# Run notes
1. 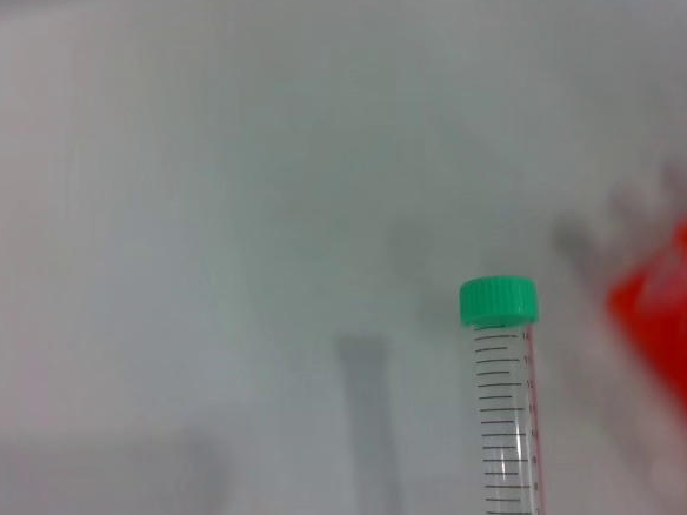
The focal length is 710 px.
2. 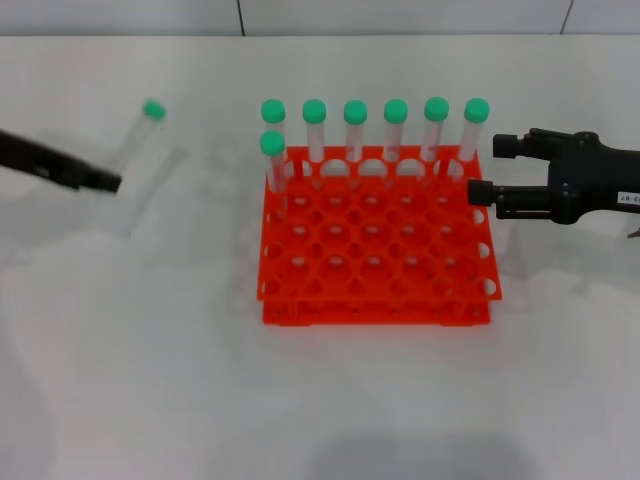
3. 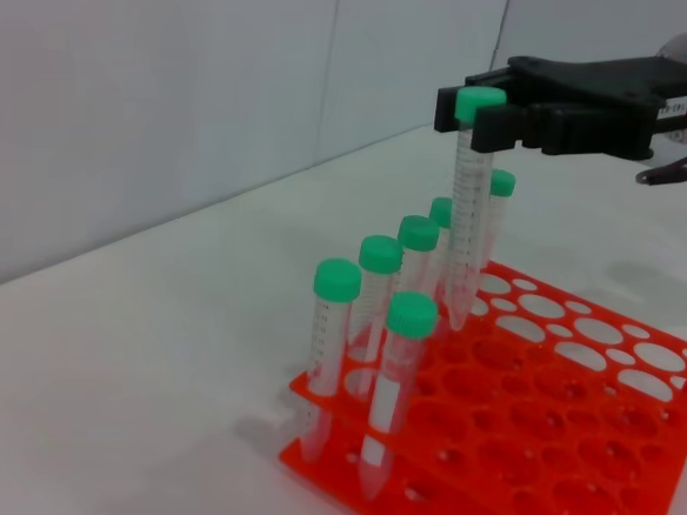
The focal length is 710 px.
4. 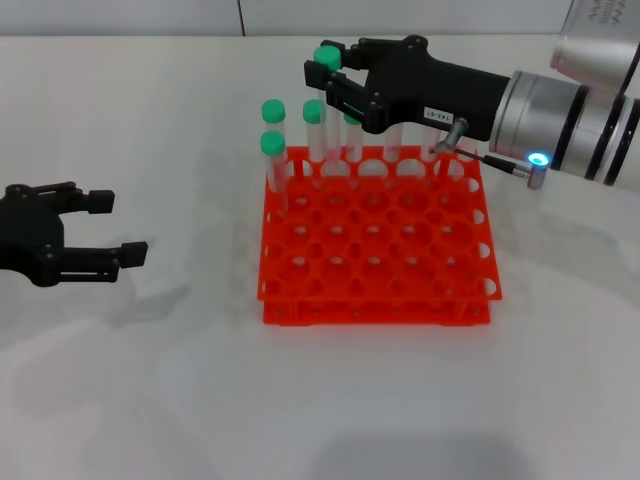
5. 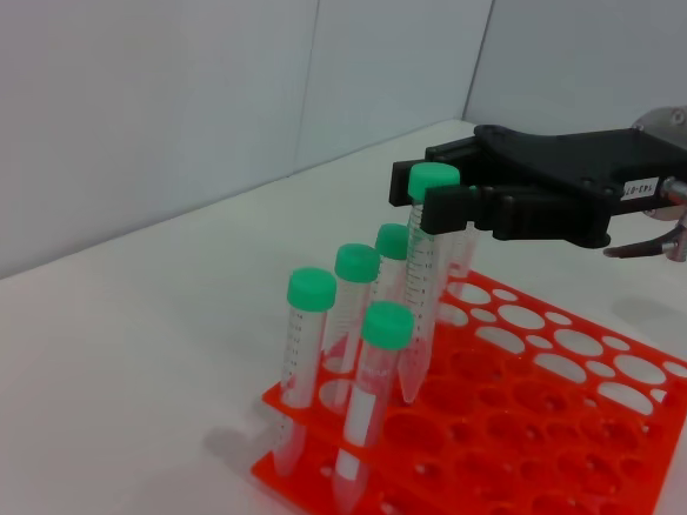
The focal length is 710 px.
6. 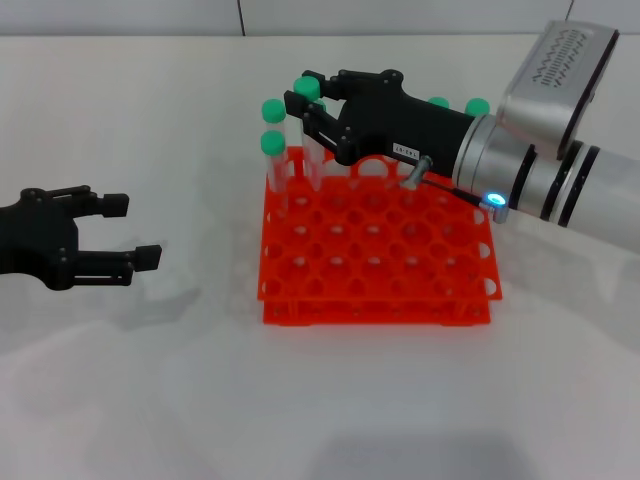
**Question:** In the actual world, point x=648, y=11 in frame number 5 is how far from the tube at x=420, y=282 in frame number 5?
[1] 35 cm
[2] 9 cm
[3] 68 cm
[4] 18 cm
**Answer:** [3] 68 cm

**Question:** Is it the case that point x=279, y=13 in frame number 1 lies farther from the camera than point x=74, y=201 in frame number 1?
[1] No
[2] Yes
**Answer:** [2] Yes

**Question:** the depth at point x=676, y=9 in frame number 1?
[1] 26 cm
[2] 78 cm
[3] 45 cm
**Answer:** [3] 45 cm

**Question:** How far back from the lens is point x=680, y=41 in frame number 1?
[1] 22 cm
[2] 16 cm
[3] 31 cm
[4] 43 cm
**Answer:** [4] 43 cm

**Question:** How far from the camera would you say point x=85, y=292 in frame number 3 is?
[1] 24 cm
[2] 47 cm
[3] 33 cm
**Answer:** [2] 47 cm

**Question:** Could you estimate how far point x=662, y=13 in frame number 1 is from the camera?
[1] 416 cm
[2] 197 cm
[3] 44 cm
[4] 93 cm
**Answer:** [3] 44 cm

